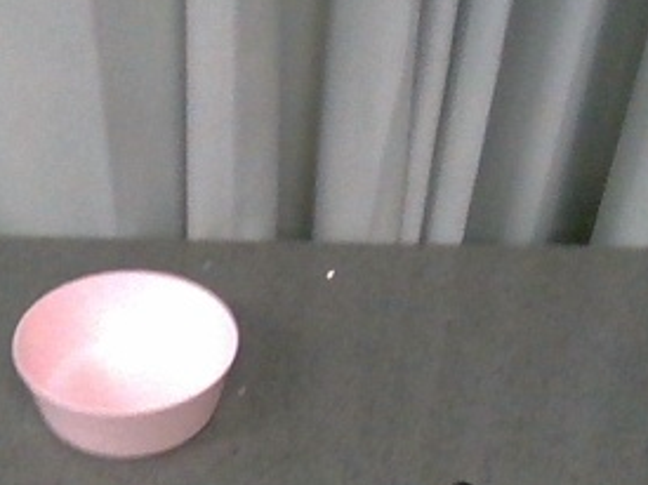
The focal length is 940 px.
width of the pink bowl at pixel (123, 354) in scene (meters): 0.114
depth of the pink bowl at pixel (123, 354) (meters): 0.560
